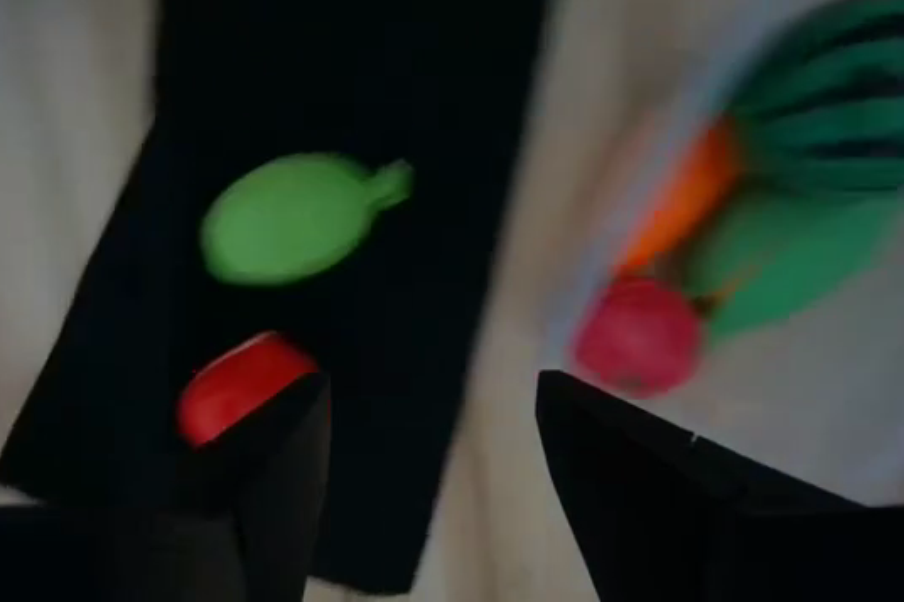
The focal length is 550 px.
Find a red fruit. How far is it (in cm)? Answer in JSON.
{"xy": [641, 334], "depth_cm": 19.8}
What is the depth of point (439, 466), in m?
0.264
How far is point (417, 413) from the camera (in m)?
0.257
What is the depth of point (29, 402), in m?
0.263
